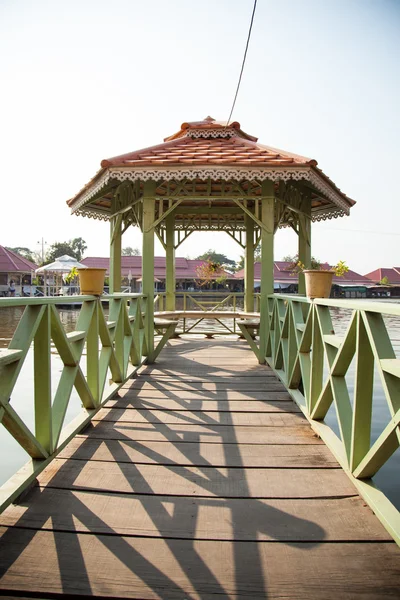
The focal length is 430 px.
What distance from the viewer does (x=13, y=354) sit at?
2049mm

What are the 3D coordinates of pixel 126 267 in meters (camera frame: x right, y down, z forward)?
(-7.18, -3.18, 41.62)

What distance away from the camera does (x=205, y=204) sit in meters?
10.1

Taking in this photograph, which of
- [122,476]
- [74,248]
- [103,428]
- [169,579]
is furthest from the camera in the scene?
[74,248]

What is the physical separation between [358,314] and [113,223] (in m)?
6.22

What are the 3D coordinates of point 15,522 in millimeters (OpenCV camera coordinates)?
(-906, 1092, 2092)

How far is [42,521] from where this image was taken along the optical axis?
2107 mm

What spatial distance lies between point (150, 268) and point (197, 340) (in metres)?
3.52

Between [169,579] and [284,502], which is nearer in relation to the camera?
[169,579]

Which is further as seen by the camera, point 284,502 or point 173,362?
point 173,362

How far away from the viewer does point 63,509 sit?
2.23 m

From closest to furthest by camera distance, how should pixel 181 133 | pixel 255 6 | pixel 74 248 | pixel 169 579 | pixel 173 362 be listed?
pixel 169 579 → pixel 255 6 → pixel 173 362 → pixel 181 133 → pixel 74 248

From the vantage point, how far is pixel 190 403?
14.3ft

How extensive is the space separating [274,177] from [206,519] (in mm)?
4690

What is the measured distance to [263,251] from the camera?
6.30 m

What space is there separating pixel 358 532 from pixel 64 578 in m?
1.33

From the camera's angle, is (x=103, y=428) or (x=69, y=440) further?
(x=103, y=428)

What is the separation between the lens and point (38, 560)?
181 centimetres

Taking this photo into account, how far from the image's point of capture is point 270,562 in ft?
5.95

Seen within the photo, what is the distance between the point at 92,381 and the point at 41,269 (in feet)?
74.5

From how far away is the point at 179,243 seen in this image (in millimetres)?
10352

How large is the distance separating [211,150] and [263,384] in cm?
372

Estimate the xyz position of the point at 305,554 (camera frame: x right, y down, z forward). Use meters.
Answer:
(0.46, 1.12, 1.87)
